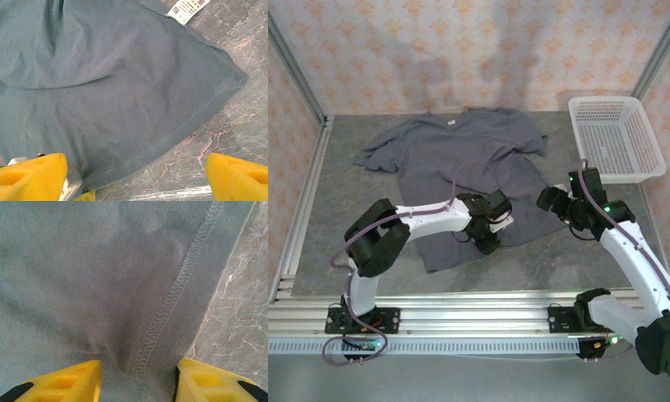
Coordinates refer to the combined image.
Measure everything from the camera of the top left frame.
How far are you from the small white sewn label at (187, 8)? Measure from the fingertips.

221 mm

